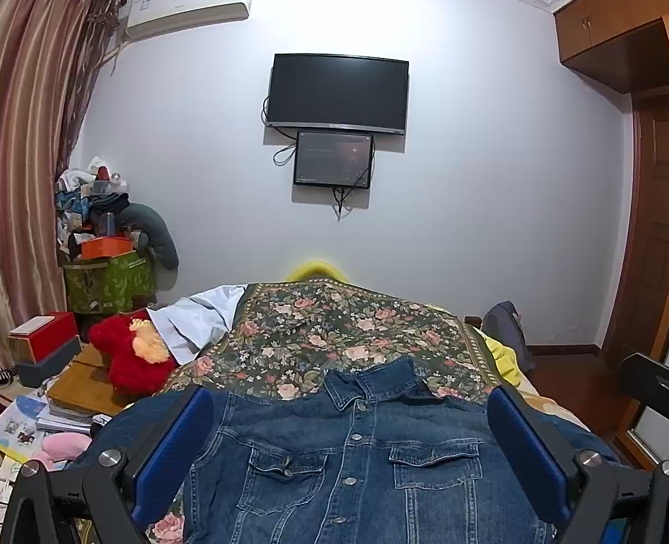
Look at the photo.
Of the pair the surface at (227, 47) and the surface at (597, 275), the one farther out is the surface at (597, 275).
Seen from the camera, the surface at (149, 272) lies at a depth of 1.77 m.
From the camera's viewpoint, the farther of the surface at (587, 335) and the surface at (597, 95) is the surface at (587, 335).
Seen from the camera, the surface at (211, 192) lies at a depth of 1.80 m.
Taking depth into account, the surface at (597, 275) and the surface at (211, 192) are 2.67 m apart.
